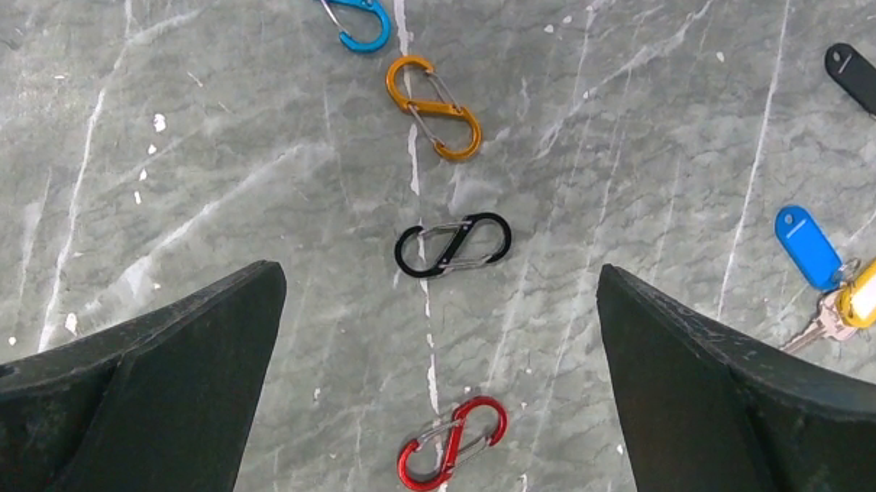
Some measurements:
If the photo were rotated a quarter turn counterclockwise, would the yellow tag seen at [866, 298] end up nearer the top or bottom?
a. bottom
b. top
b
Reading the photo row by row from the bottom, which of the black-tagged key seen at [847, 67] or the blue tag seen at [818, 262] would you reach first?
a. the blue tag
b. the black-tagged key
a
